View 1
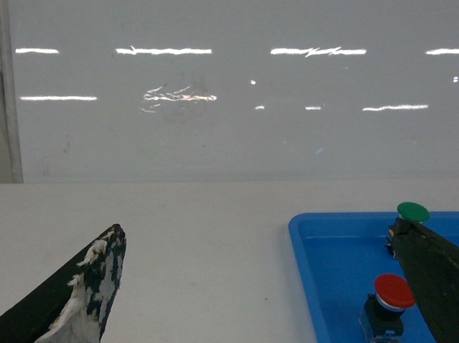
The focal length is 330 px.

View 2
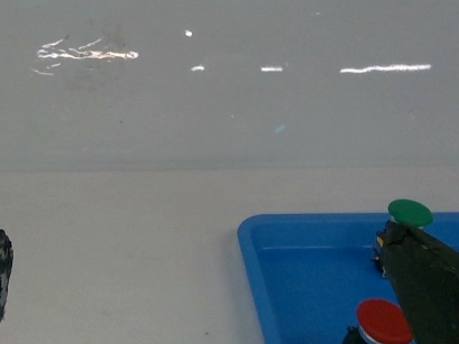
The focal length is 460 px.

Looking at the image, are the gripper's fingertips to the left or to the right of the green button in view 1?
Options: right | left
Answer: left
